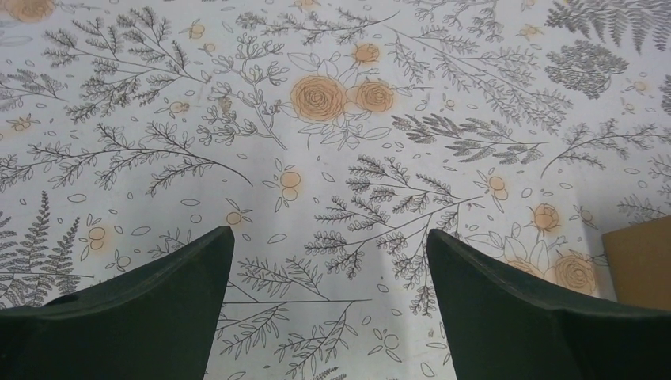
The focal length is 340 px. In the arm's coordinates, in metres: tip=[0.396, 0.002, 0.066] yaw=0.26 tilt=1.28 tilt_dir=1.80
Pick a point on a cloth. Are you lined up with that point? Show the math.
Cloth: at (336, 126)
Spot straight below the gripper: (324, 263)
Gap right in the image ~ 0.006 m
Gap up in the image ~ 0.094 m
Image right, in the arm's axes = (cos(yaw), sin(yaw)) = (cos(0.26), sin(0.26)) = (0.966, 0.257)
Image up, in the arm's axes = (-sin(yaw), cos(yaw)) = (-0.257, 0.966)
Move = gap right * image right + gap up * image up = 0.006 * (0.966, 0.257) + 0.094 * (-0.257, 0.966) = (-0.018, 0.092) m
Goal = tip + move = (0.396, 0.002) + (-0.018, 0.092) = (0.378, 0.094) m
Distance to move = sqrt((-0.018)**2 + 0.092**2) = 0.094 m
Lined up (within 0.02 m)? 0.094 >= 0.02, so no
